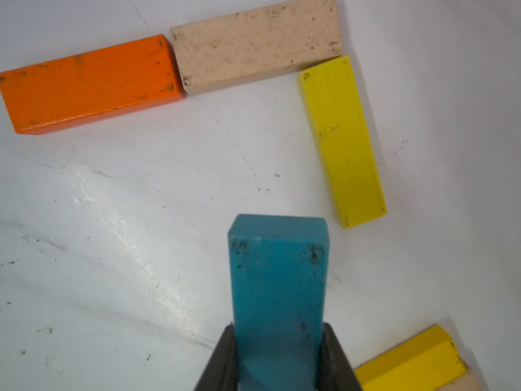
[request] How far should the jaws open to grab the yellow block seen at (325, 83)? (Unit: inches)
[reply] Around 1.2 in
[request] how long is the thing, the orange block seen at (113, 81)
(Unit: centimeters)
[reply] Around 9.0 cm
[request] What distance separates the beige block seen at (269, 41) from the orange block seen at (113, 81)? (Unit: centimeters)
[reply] Around 8.4 cm
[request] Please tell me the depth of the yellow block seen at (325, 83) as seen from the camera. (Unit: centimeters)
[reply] Around 13.6 cm
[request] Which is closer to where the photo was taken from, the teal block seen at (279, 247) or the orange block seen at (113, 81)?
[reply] The teal block
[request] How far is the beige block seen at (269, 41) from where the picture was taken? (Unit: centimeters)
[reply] Around 13.0 cm
